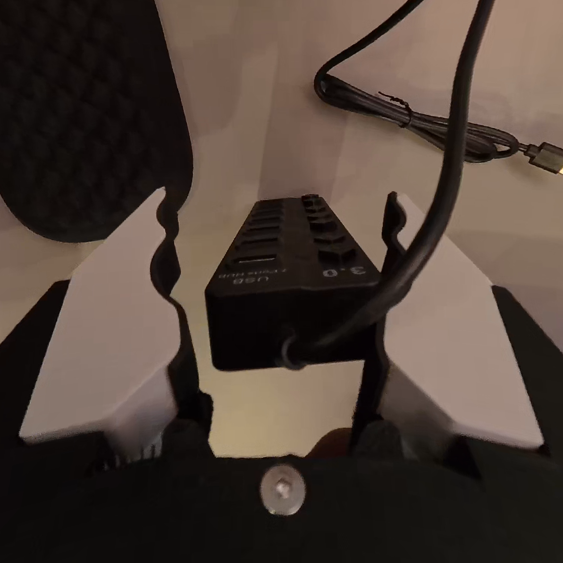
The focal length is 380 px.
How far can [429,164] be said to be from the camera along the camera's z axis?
0.245m

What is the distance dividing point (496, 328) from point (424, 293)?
0.016 metres

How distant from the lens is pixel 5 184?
0.232 m

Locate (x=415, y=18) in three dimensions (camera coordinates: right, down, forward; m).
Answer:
(0.083, -0.163, 0.213)

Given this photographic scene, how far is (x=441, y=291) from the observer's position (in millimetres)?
88

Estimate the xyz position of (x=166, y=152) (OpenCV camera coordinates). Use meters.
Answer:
(-0.072, -0.082, 0.226)

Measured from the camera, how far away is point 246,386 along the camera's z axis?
1.001 ft

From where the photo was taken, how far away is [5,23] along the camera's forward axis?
7.84 inches

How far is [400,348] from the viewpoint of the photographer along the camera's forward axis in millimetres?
77

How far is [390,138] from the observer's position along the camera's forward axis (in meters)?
0.239

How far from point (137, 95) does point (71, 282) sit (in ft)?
0.564

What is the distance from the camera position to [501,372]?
73 mm

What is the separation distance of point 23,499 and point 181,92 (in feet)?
0.763

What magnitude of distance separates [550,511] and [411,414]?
0.071ft

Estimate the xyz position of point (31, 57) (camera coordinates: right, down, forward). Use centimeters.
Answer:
(-14.7, -13.3, 20.6)

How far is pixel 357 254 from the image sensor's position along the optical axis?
0.395 feet

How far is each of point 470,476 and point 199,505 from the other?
40 mm
